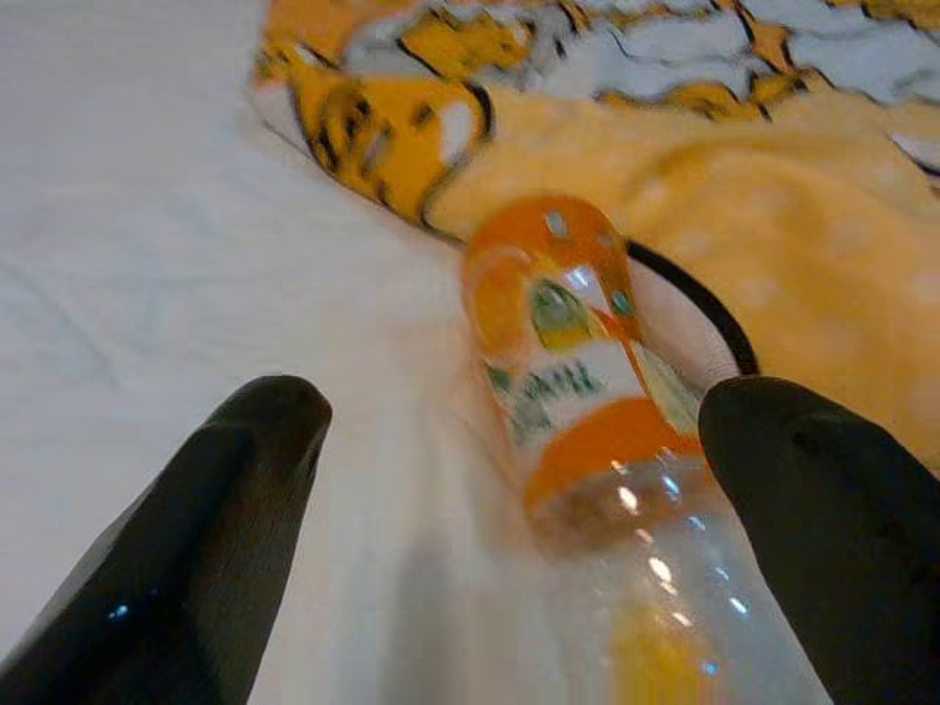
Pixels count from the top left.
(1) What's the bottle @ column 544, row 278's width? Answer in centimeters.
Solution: approximately 4.2 centimeters
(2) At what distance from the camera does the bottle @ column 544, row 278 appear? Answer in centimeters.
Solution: approximately 16.8 centimeters
